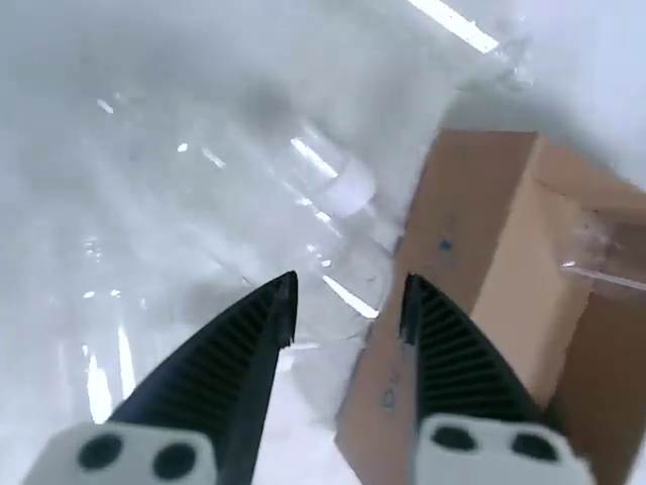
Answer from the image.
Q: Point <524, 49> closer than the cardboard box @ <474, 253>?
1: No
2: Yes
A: 1
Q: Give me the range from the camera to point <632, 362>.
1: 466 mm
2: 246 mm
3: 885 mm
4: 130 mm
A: 2
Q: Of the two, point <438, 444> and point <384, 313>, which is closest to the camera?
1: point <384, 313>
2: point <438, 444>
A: 2
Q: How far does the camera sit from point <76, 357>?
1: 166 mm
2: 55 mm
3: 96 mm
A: 1
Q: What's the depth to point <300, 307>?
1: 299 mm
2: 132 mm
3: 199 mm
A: 3
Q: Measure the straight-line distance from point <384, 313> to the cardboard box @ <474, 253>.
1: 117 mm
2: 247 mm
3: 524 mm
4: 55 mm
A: 4
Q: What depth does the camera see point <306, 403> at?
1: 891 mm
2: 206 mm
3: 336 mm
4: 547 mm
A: 2
